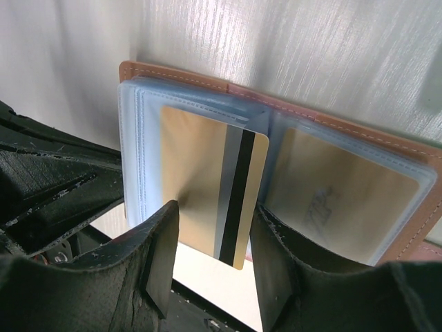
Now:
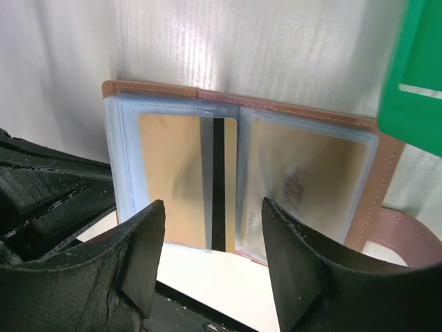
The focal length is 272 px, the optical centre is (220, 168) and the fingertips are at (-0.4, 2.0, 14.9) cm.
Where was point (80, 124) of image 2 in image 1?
[92, 103]
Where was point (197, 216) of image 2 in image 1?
[211, 222]
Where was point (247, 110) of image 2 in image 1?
[283, 115]
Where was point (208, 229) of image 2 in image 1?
[218, 237]
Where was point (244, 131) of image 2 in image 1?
[275, 140]
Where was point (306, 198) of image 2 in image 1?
[332, 222]
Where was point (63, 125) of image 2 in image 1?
[73, 103]
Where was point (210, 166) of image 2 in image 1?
[232, 173]
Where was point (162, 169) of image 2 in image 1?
[179, 169]
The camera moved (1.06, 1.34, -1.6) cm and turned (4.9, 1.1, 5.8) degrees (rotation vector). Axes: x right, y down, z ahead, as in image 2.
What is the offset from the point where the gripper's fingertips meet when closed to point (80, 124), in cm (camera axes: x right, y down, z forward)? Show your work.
In image 1: (92, 103)
Lens distortion: small
Corrected for the turn = (92, 103) rotated by (-4.9, -1.1, -5.8) degrees = (83, 140)
Parallax in y = 140 - 124 = 16 px
Pixels from centre = 140 - 168 = -28 px
Depth = (focal length * move down - pixels from centre * move ahead) / parallax = (272 * 1.34 - (-28) * (-1.6)) / 16 = (364.48 - 44.8) / 16 = 319.68 / 16 = 20.0 cm
Right of the camera ~ -10.5 cm
Down from the camera ~ -3.3 cm
Offset = (right, down, depth) - fingertips = (-10.5, -3.3, 20.0) - (-0.4, 2.0, 14.9) = (-10.1, -5.3, 5.1) cm
Would closing now pinch that exact spot? no
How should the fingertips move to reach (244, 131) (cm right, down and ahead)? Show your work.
In image 1: (275, 140)
Lens distortion: small
Corrected for the turn = (275, 140) rotated by (-4.9, -1.1, -5.8) degrees = (267, 158)
Parallax in y = 158 - 131 = 27 px
Pixels from centre = 158 - 168 = -10 px
Depth = (focal length * move down - pixels from centre * move ahead) / parallax = (272 * 1.34 - (-10) * (-1.6)) / 27 = (364.48 - 16) / 27 = 348.48 / 27 = 12.9 cm
Right of the camera = (x - centre x) * depth / focal length = (244 - 220) * 12.9 / 272 = 1.1 cm
Down from the camera = (y - centre y) * depth / focal length = (131 - 168) * 12.9 / 272 = -1.8 cm
Offset = (right, down, depth) - fingertips = (1.1, -1.8, 12.9) - (-0.4, 2.0, 14.9) = (1.5, -3.8, -2.0) cm
Would closing now pinch that exact spot? no
